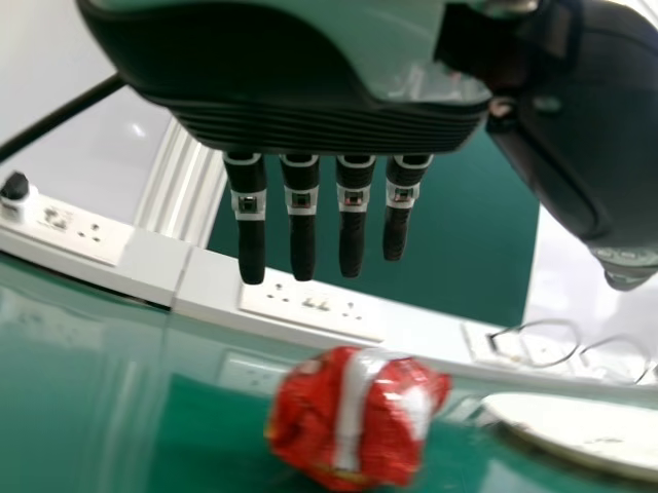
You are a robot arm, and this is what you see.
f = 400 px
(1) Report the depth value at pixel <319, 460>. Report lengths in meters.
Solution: 0.121
